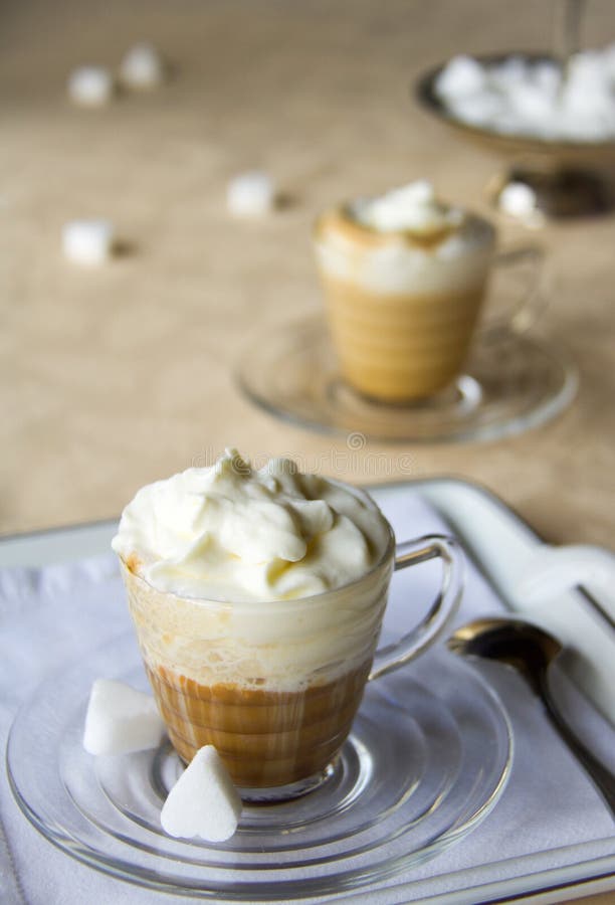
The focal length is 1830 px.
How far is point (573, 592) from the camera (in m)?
0.53
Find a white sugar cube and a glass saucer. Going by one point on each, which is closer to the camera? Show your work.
White sugar cube: at (202, 800), depth ≈ 42.3 cm
Glass saucer: at (451, 414), depth ≈ 69.1 cm
Depths: 42.3 < 69.1
Closer to the camera: white sugar cube
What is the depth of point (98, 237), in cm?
86.5
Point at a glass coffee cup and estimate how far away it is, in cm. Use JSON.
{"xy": [280, 666], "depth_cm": 42.9}
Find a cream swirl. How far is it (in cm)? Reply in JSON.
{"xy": [250, 532], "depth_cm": 42.6}
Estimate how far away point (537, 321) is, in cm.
79.5
